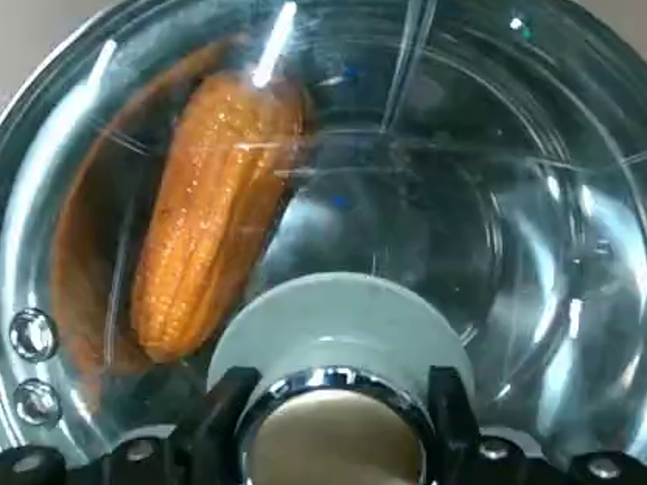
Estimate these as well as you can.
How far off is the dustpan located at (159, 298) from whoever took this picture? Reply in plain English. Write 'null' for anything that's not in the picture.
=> null
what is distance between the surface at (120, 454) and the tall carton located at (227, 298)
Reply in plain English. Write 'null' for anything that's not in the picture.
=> null
